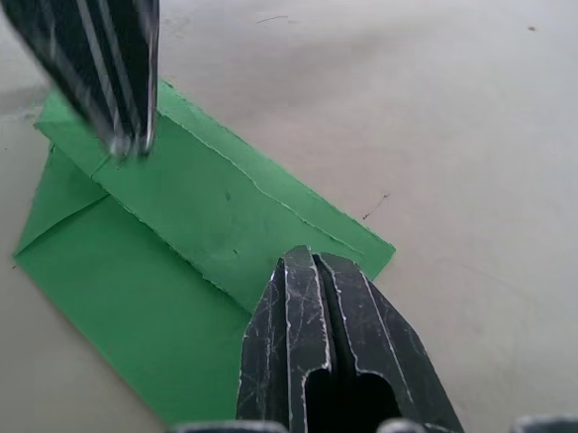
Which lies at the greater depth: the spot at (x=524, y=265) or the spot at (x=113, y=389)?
Probably the spot at (x=524, y=265).

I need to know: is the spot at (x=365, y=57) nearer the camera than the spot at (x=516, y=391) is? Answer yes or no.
No

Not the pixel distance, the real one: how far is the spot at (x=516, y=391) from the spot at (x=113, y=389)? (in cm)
Roughly 9.1 cm in a straight line.

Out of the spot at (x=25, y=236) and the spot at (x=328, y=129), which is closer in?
Should be the spot at (x=25, y=236).

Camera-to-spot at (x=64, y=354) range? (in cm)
About 8.5 cm.

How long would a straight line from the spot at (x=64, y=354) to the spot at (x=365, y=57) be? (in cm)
That's roughly 14.2 cm.

